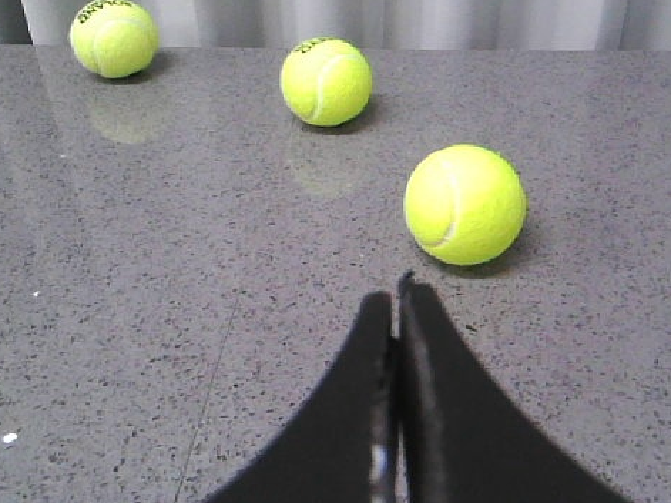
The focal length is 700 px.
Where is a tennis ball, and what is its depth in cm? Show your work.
Pixel: (466, 204)
Endpoints: (422, 162), (507, 247)
Span in the image = sqrt((507 - 422)^2 + (247 - 162)^2) = 120 px
True span: about 6.5 cm
Distance = focal length * true span / span in the image = 700 * 6.5 / 120 = 37.9 cm
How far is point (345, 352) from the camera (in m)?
0.093
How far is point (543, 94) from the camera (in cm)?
59.9
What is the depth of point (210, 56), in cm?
67.5
